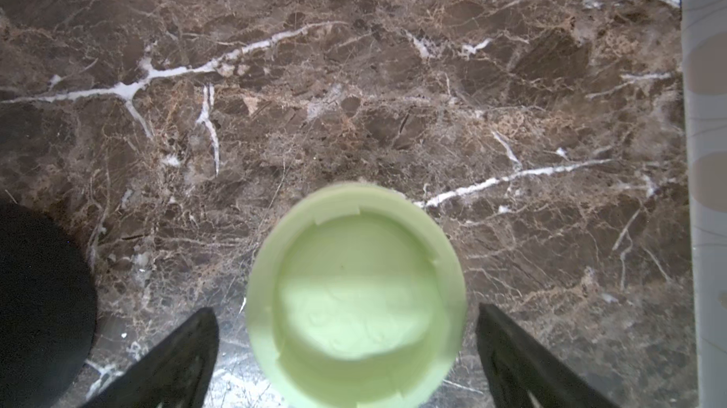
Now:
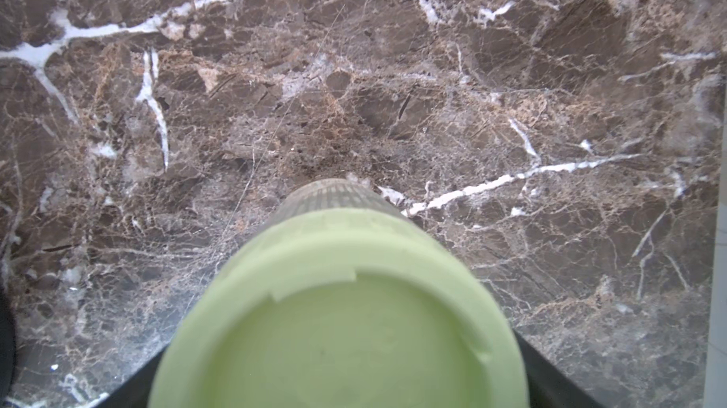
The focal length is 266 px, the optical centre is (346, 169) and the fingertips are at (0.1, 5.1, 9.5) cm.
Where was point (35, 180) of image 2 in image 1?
[119, 184]
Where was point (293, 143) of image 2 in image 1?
[315, 154]
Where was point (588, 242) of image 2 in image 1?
[570, 237]
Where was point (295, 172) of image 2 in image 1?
[317, 177]
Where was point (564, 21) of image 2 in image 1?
[534, 52]
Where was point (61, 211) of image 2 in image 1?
[137, 207]
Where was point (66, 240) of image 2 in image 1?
[139, 231]
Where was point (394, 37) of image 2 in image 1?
[395, 69]
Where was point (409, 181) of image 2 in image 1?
[410, 183]
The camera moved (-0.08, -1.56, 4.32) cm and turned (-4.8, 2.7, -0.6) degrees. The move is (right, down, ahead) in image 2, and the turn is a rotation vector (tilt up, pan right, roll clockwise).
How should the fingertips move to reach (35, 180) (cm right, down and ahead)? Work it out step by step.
Match in image 1: (119, 184)
Lens distortion: small
Corrected for the turn = (119, 184) rotated by (4.8, -2.7, 0.6) degrees = (97, 159)
Shift in x = 97 - 35 = 62 px
Pixels from centre = 97 - 346 = -249 px
Depth = (focal length · move right - pixels from centre · move ahead) / shift = (266 · (-0.08) - (-249) · 4.32) / 62 = (-21.28 - (-1075.68)) / 62 = 1054.4 / 62 = 17.0 cm
Right of the camera = (x - centre x) · depth / focal length = (35 - 346) · 17.0 / 266 = -19.9 cm
Down from the camera = (y - centre y) · depth / focal length = (180 - 169) · 17.0 / 266 = 0.7 cm
From the fingertips = (right, down, depth) - fingertips = (-19.9, 0.7, 17.0) - (0.1, 5.1, 9.5) = (-20.0, -4.4, 7.5) cm
Would the fingertips close on that exact spot? no
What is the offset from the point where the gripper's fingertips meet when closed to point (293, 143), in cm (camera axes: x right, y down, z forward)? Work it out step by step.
Match in image 1: (315, 154)
Lens distortion: small, but non-square pixels can throw off triangulation
Estimated depth ≈ 18.3 cm
Right of the camera ≈ -3.6 cm
Down from the camera ≈ -1.6 cm
From the fingertips = (right, down, depth) - fingertips = (-3.6, -1.6, 18.3) - (0.1, 5.1, 9.5) = (-3.7, -6.7, 8.8) cm
Would the fingertips close on that exact spot? no
